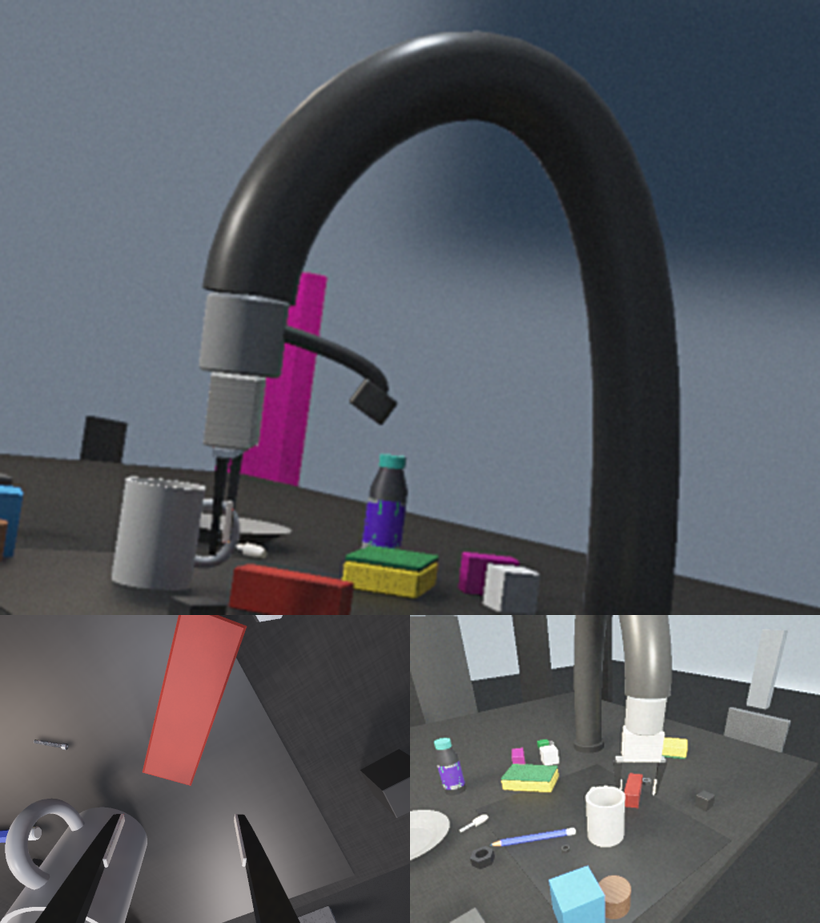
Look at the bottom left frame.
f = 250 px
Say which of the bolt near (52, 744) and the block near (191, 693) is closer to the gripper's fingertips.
The block.
